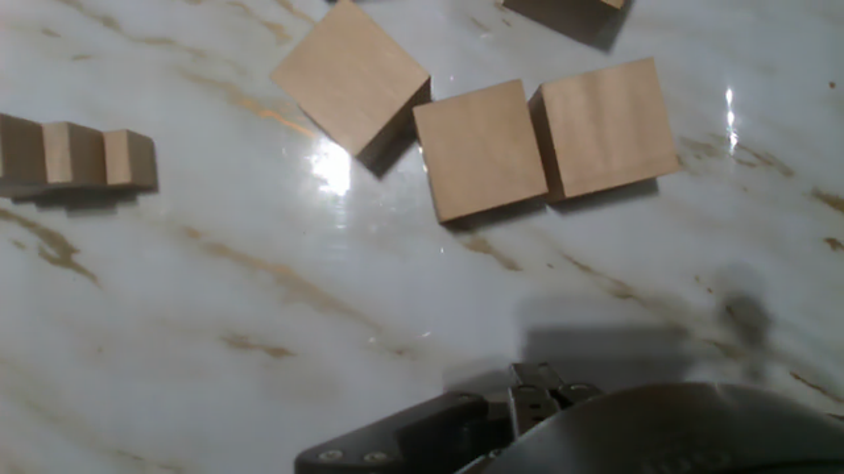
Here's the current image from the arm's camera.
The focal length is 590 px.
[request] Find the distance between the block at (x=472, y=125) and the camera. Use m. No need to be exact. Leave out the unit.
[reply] 0.30
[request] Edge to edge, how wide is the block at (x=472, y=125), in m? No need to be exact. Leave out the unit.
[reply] 0.06
